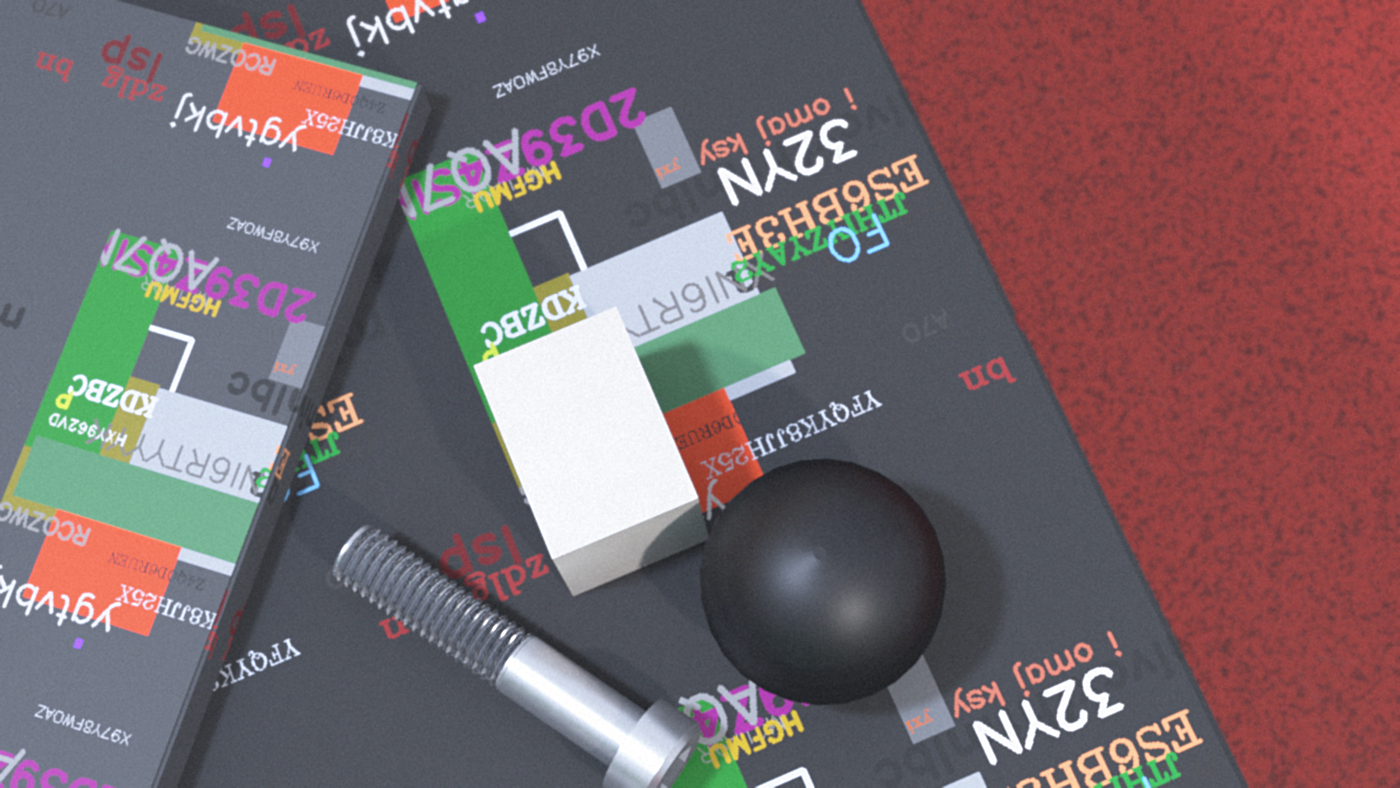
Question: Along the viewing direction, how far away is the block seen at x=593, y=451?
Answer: The estimated depth of the block seen at x=593, y=451 from the camera is 566 mm.

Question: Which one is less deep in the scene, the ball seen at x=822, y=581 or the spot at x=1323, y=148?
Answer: In the comparison between the ball seen at x=822, y=581 and the spot at x=1323, y=148, the closer to the camera is the ball seen at x=822, y=581.

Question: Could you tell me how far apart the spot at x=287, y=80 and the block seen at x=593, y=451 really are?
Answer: Taking depth into account, the spot at x=287, y=80 and the block seen at x=593, y=451 are 137 mm apart.

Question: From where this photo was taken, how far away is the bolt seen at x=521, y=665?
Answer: In this image, the depth of the bolt seen at x=521, y=665 is roughly 574 mm.

